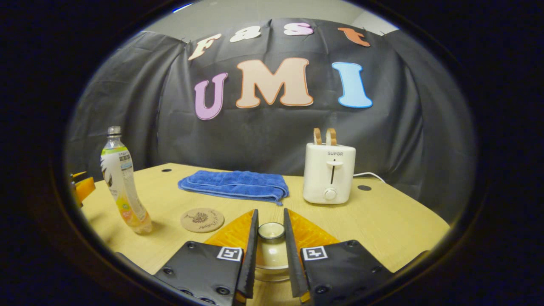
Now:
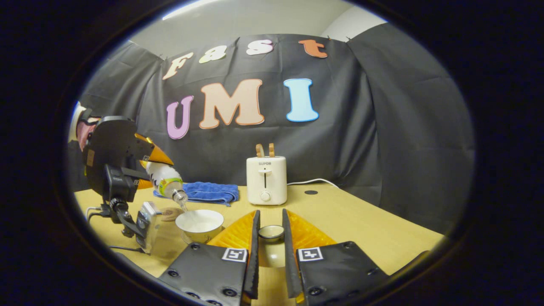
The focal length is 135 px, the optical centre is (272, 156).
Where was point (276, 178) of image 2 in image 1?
[346, 172]
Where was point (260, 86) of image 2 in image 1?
[306, 65]
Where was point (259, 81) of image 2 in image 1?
[305, 61]
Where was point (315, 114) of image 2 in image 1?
[369, 102]
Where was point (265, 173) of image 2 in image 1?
[334, 166]
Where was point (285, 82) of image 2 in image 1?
[334, 65]
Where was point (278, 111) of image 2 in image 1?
[329, 93]
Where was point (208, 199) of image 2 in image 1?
[253, 195]
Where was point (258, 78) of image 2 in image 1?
[303, 58]
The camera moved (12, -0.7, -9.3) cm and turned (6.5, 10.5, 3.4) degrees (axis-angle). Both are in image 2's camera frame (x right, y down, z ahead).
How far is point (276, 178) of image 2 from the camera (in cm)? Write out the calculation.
Match in image 1: (346, 172)
Lens distortion: too large to triangulate
Depth ≈ 42.6 cm
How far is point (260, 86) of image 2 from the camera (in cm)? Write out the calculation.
Match in image 1: (306, 65)
Lens distortion: too large to triangulate
Depth ≈ 72.3 cm
